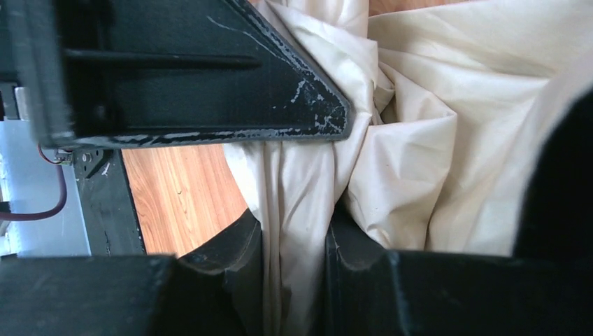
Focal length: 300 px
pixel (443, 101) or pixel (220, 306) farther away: pixel (443, 101)
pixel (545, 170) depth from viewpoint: 4.0 inches
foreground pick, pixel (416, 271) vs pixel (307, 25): pixel (416, 271)
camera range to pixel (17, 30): 2.6 inches
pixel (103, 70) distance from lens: 3.0 inches
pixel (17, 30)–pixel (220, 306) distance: 2.9 inches
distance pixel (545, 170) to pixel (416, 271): 4.0 inches
